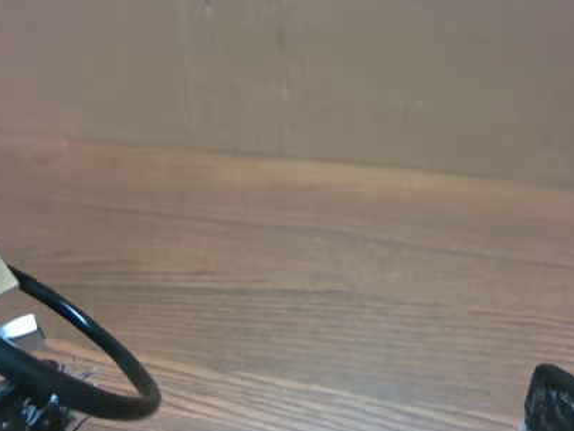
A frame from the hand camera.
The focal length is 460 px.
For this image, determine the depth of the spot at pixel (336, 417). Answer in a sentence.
Along the camera's viewing axis, the spot at pixel (336, 417) is 40.6 cm out.
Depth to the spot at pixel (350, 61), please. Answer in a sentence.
In camera coordinates, the spot at pixel (350, 61) has a depth of 61.8 cm.
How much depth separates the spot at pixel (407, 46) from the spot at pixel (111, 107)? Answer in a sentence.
The additional distance from the camera to the spot at pixel (111, 107), beyond the spot at pixel (407, 46), is 16.6 cm.
